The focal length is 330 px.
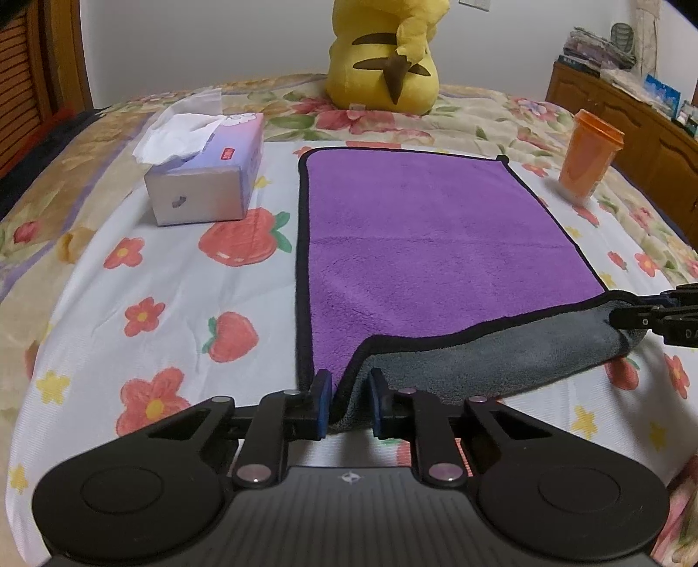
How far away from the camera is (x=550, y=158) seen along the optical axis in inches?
21.06

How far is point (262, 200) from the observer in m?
0.29

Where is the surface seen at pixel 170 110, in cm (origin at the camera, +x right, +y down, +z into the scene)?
(-18.7, -19.6, 25.0)

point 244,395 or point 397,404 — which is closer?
point 397,404

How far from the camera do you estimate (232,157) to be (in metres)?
0.24

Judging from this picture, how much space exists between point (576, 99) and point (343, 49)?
150.4 centimetres

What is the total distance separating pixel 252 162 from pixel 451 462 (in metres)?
0.31

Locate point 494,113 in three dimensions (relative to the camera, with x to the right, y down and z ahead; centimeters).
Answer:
(36.5, -48.6, 67.6)

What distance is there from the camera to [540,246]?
0.934 feet

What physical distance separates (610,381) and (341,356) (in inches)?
8.28

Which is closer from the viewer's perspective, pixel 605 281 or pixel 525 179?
pixel 605 281

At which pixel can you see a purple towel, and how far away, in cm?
(436,244), 26.4 cm

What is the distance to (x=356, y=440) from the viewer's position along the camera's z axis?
157 mm

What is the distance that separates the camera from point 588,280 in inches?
10.23

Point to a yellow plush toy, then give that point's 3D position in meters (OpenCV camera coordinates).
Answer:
[383, 57], at (0.056, -0.452, 0.473)

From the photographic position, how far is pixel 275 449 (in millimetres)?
68

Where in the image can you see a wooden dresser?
(632,127)

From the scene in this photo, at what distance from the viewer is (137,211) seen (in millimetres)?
268

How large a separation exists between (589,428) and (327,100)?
0.72 m

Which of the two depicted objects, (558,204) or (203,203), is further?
(558,204)

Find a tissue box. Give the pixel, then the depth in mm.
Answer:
(205, 183), 237 mm
